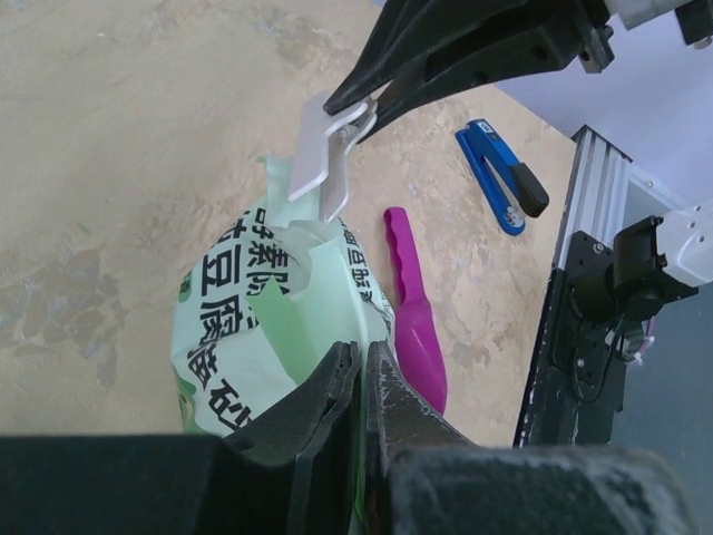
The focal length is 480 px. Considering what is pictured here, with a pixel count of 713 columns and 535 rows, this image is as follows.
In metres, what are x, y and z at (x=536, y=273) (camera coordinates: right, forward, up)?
(0.224, 0.579, -0.008)

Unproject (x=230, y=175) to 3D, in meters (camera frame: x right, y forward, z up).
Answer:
(-0.123, 0.481, 0.090)

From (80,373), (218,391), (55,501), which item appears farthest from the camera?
(80,373)

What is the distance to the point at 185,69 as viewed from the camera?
0.51 m

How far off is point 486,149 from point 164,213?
0.37 metres

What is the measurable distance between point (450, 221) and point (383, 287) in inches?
5.10

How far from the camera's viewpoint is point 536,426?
0.49 metres

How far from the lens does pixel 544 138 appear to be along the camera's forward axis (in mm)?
680

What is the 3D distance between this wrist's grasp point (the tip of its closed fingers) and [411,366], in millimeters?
285

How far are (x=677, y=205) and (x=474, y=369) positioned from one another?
0.50m

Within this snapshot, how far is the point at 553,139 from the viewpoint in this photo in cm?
68.7

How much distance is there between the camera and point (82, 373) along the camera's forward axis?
0.38 meters

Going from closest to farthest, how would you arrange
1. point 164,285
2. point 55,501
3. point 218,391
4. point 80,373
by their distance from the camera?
point 55,501
point 218,391
point 80,373
point 164,285

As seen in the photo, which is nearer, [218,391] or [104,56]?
[218,391]

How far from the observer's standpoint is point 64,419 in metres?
0.36

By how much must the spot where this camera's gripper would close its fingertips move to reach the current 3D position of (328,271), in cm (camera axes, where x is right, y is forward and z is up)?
(-1.3, 3.2, 2.5)

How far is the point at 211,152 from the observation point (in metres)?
0.48

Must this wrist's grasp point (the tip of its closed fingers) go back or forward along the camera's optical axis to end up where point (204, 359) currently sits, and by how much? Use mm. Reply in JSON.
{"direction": "forward", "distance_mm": 41}

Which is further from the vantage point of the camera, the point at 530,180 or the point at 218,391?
the point at 530,180

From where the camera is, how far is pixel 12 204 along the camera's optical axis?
0.40m

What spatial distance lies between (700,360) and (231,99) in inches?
26.87

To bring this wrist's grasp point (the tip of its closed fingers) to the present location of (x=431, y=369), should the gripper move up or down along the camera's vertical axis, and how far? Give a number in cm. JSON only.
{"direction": "down", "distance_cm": 6.3}

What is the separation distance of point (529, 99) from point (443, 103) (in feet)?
0.53

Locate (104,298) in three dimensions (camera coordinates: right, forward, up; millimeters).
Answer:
(-204, 401, -25)

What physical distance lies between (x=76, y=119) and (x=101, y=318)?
188mm

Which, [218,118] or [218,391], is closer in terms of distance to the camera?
[218,391]

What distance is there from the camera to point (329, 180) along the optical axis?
23.6cm
